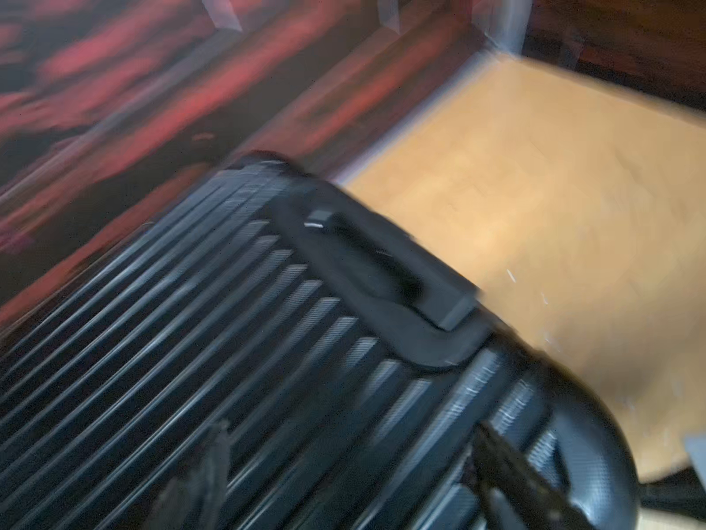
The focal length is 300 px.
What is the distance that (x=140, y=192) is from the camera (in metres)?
0.359

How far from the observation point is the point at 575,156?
1.548 feet

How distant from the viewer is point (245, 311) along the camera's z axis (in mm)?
208

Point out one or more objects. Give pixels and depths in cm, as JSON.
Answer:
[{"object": "moulded handle", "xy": [381, 270], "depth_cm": 20.8}]

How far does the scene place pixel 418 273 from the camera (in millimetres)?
196

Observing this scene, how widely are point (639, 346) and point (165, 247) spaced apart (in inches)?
19.69

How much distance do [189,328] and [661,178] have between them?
23.75 inches

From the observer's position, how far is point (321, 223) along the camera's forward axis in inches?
9.08

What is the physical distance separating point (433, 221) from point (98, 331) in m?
0.422

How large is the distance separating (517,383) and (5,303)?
538mm

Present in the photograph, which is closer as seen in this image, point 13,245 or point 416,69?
point 13,245

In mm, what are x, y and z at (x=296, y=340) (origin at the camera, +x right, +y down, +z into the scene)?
(-37, 46, 191)

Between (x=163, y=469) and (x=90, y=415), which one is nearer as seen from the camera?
(x=163, y=469)

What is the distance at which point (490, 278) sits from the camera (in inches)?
16.12

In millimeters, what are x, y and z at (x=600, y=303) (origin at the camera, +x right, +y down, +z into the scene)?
(294, 43, 372)

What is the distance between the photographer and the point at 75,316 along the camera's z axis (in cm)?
23.8

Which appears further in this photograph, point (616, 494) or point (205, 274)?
point (205, 274)

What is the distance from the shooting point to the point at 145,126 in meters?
0.321
